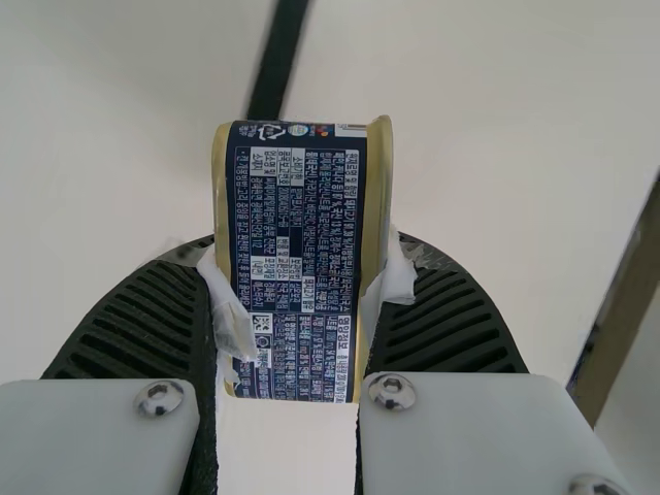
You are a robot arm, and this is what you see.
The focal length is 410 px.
Of the spot at x=314, y=231 and the spot at x=381, y=30, which lies nearer to the camera? -> The spot at x=314, y=231
Which of the spot at x=363, y=35 and the spot at x=609, y=350 is the camera farther from? -> The spot at x=609, y=350
From the camera, how far is the spot at x=292, y=27 in centimetres? -> Around 21.4 centimetres
Along the viewing direction, how far away is the spot at x=54, y=88 in centimetres? -> Around 19.1 centimetres
The spot at x=164, y=146 is how far from the camera in centimetres? -> Around 21.1 centimetres
